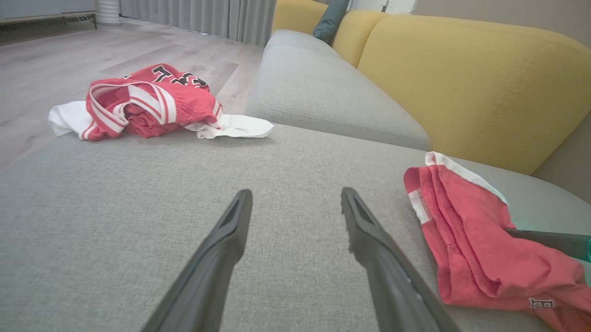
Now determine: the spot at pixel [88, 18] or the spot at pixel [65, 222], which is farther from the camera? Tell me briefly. The spot at pixel [88, 18].
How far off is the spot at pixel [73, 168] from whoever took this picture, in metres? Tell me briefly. About 0.231 meters from the camera.
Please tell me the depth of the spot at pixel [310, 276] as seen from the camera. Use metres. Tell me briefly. Estimated at 0.186 meters.
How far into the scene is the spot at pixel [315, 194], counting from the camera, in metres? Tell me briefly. The depth is 0.263 meters.
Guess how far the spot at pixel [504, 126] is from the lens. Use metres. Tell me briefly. I'd estimate 0.571 meters.
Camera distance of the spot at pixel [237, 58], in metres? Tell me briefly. About 2.372 meters.
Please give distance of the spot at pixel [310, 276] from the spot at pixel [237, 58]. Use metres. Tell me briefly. 2.636 meters
